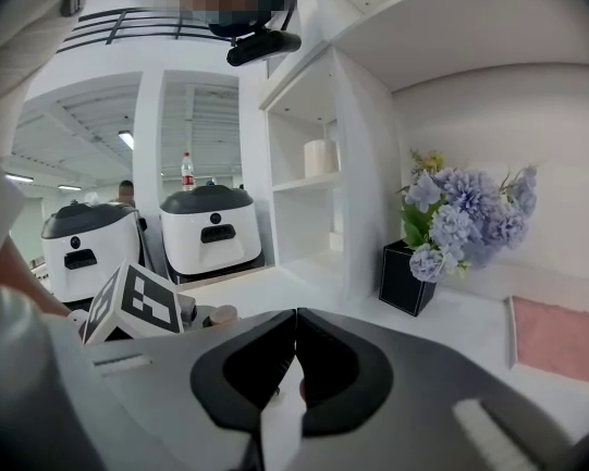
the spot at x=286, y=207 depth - 48.8 cm
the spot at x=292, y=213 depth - 49.9 cm
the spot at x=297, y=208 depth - 50.4 cm
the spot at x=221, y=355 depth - 5.8 cm
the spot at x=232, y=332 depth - 7.0 cm
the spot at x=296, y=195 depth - 49.4 cm
